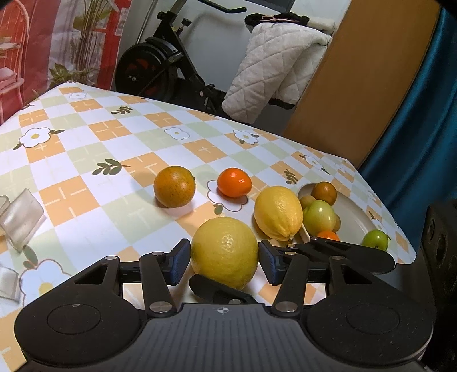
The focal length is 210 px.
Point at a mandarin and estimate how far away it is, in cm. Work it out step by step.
Position in the image: (234, 181)
Edges: (218, 175), (250, 191)
Span in the image = √((250 - 218)² + (191 - 175)²) = 36 px
Real span ≈ 4.3 cm
Distance = focal length · real span / span in the image = 210 · 4.3 / 36 = 25.1 cm
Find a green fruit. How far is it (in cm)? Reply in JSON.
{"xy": [375, 239], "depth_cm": 26.3}
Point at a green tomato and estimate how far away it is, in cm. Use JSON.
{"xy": [318, 217], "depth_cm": 25.3}
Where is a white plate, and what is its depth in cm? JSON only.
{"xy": [354, 217], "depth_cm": 34.1}
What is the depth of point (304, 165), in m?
0.453
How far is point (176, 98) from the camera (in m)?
1.144
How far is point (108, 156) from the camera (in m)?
0.247
